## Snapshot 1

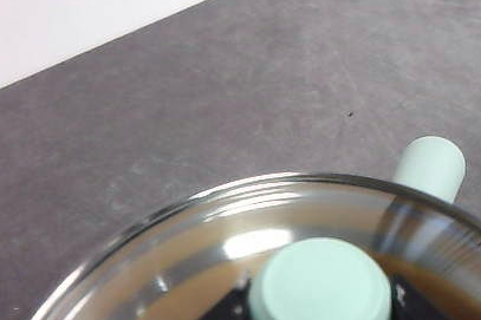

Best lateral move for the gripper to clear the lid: right.
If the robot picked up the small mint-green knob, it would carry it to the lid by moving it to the left in the frame.
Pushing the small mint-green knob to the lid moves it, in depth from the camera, farther
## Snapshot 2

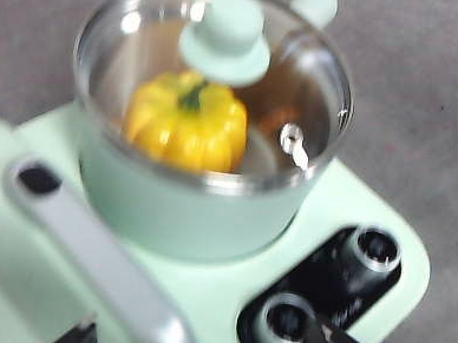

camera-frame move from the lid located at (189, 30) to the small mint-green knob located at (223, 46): 2 cm right, 1 cm down and 2 cm back
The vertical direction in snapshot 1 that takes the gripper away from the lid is up.
